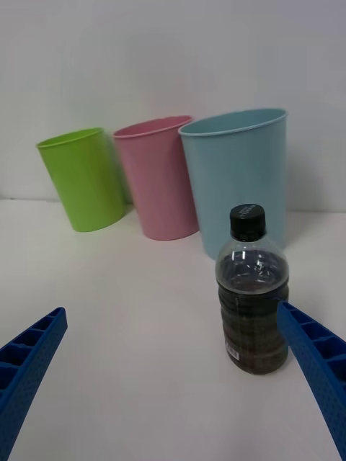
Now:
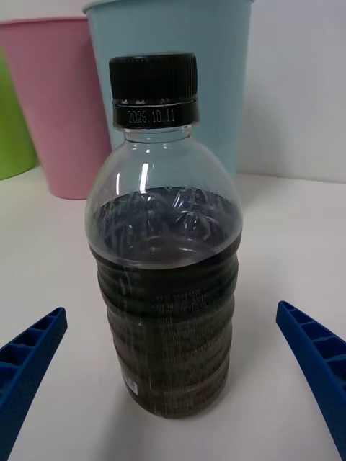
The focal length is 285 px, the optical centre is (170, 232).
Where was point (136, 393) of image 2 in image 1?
[237, 358]
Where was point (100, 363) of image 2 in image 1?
[211, 348]
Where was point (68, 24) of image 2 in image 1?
[163, 133]
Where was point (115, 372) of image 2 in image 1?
[221, 352]
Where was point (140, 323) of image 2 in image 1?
[244, 319]
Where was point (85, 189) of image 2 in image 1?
[172, 233]
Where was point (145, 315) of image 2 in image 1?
[247, 314]
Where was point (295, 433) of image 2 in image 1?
hidden
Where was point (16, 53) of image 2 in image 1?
[129, 153]
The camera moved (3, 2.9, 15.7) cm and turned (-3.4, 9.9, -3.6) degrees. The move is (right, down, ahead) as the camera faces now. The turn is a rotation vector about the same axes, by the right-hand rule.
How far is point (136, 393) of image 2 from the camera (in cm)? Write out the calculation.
Match in image 1: (237, 358)
Lens distortion: small
Without the rotation = (237, 358) rotated by (3.4, -9.9, 3.6) degrees = (179, 338)
Parallax in y = 338 - 393 = -55 px
Pixels from centre = 338 - 232 = 106 px
Depth = (focal length * move down - pixels from centre * move ahead) / parallax = (285 * 2.9 - 106 * 15.7) / (-55) = (826.5 - 1664.2) / (-55) = -837.7 / (-55) = 15.2 cm
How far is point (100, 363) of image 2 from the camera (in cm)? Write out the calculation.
Match in image 1: (211, 348)
Lens distortion: small
Without the rotation = (211, 348) rotated by (3.4, -9.9, 3.6) degrees = (155, 329)
Parallax in x = 155 - 100 = 55 px
Pixels from centre = 155 - 170 = -15 px
Depth = (focal length * move right - pixels from centre * move ahead) / parallax = (285 * 3 - (-15) * 15.7) / 55 = (855 - (-235.5)) / 55 = 1090.5 / 55 = 19.8 cm
